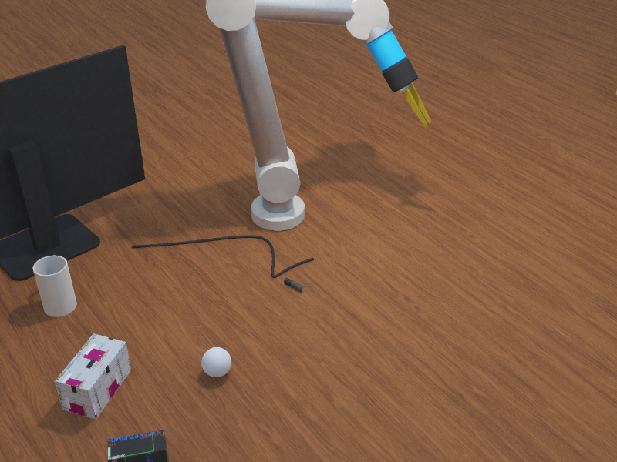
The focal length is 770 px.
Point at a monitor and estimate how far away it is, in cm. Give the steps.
Pixel: (63, 155)
Opposite edges: (72, 60), (72, 258)
Apparent size = 258 - 60 = 198 px
Physical size ≈ 45.0 cm
Depth = focal length · physical size / apparent size = 770 · 45.0 / 198 = 175.0 cm
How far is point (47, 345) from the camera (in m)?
1.543
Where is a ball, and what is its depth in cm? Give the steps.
Pixel: (216, 362)
Opposite edges: (206, 352), (226, 372)
Apparent size = √((226 - 206)² + (372 - 352)²) = 28 px
Physical size ≈ 5.4 cm
Depth = focal length · physical size / apparent size = 770 · 5.4 / 28 = 148.5 cm
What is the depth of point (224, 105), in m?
2.409
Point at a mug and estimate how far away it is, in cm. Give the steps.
Pixel: (55, 286)
Opposite edges: (47, 257), (62, 315)
Apparent size = √((62 - 47)² + (315 - 257)²) = 60 px
Physical size ≈ 12.6 cm
Depth = focal length · physical size / apparent size = 770 · 12.6 / 60 = 161.7 cm
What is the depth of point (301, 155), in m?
2.153
